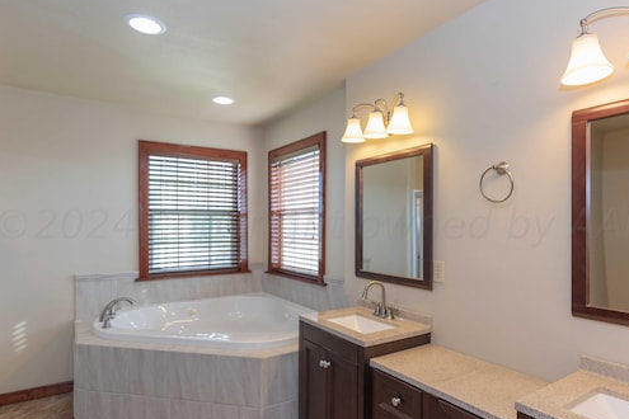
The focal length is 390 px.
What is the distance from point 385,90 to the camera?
256cm

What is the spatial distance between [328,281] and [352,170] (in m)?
0.96

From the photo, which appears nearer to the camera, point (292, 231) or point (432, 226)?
point (432, 226)

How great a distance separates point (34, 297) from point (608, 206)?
3.94 m

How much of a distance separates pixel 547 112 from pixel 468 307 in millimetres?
990

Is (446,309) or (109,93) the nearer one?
(446,309)

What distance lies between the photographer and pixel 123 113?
3.69m

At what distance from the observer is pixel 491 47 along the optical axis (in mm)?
1928

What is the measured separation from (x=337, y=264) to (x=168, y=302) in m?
1.77

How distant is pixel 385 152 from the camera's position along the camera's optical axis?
2.54 m

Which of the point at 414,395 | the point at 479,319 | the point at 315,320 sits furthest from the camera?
the point at 315,320

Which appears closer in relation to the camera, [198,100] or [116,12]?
[116,12]

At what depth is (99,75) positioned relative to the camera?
291cm

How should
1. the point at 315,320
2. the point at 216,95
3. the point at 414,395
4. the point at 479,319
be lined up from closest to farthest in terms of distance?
the point at 414,395 < the point at 479,319 < the point at 315,320 < the point at 216,95

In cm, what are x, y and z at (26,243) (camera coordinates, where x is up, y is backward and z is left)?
(-28, -325, 235)

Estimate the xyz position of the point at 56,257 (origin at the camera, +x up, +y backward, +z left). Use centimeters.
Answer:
(-41, -337, 218)

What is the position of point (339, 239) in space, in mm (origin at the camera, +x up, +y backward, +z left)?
(-244, -3172, -208)

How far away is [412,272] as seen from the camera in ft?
7.56

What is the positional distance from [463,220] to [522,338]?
0.63 m

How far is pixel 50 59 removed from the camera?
262 cm

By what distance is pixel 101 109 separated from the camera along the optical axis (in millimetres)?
3585

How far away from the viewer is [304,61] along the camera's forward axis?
2.61 metres

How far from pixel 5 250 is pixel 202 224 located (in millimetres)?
1606
